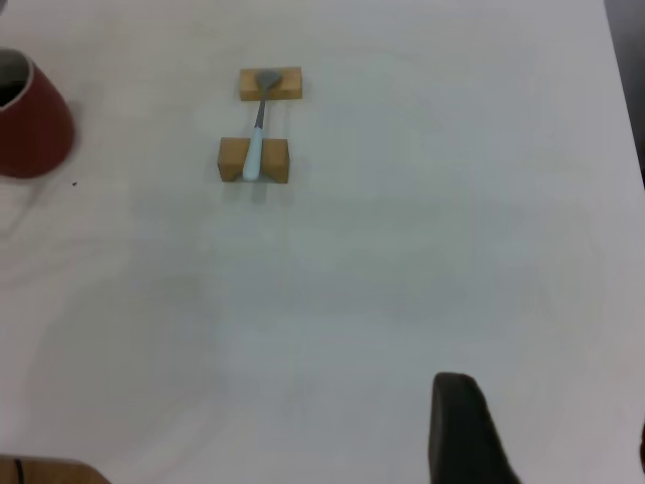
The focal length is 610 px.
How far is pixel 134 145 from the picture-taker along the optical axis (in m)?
0.600

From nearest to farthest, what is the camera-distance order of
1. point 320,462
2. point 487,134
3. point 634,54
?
point 320,462, point 487,134, point 634,54

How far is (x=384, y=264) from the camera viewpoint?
1.731 feet

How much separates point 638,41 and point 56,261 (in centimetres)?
77.3

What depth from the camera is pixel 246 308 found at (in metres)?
0.511

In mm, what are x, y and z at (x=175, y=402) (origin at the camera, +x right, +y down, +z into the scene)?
(-109, 120, 473)

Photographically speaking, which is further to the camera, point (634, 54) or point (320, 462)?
point (634, 54)

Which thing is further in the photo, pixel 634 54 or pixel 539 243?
pixel 634 54

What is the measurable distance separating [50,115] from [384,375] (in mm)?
362

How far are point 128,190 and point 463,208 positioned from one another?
30.9 cm

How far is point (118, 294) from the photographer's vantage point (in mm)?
521

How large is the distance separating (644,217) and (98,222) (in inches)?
19.13

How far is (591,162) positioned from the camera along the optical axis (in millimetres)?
575

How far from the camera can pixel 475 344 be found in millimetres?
490

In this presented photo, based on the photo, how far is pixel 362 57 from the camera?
650mm

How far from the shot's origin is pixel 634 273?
51.8 cm

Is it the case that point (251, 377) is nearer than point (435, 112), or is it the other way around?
point (251, 377)

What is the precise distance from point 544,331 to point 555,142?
0.644 ft

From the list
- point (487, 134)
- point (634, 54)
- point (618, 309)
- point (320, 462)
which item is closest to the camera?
point (320, 462)

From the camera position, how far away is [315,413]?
0.466 m

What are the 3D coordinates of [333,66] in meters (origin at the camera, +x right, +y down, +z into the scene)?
(0.017, -0.190, 0.646)

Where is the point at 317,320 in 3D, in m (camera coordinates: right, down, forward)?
(0.001, 0.060, 0.504)
